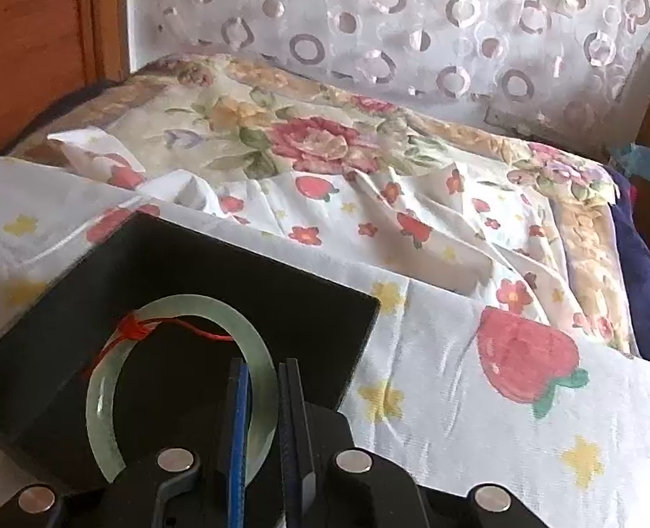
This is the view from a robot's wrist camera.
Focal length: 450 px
How far off is the surface at (x=105, y=96) from whoever took this picture?
a: 21.8 inches
b: 38.1 inches
c: 12.5 inches
Answer: b: 38.1 inches
How far off is the surface at (x=493, y=314) from whoever took this picture?
a: 10.7 inches
b: 41.3 inches
c: 21.0 inches
d: 81.2 inches
Answer: a: 10.7 inches
How far off is the surface at (x=132, y=405) from whoever took this picture?
a: 7.4 inches
b: 3.5 inches
c: 1.7 inches
d: 0.8 inches
Answer: a: 7.4 inches
How far off is the surface at (x=286, y=21) from whoever took this picture?
a: 68.8 inches
b: 148.7 inches
c: 31.9 inches
Answer: a: 68.8 inches
How far off is the surface at (x=606, y=487) from whoever took this picture?
a: 3.1 inches
b: 11.6 inches
c: 4.8 inches
d: 7.4 inches
Answer: d: 7.4 inches
How far off is the surface at (x=322, y=104) from whoever took this picture?
a: 17.4 inches
b: 45.3 inches
c: 28.1 inches
d: 73.0 inches
Answer: b: 45.3 inches
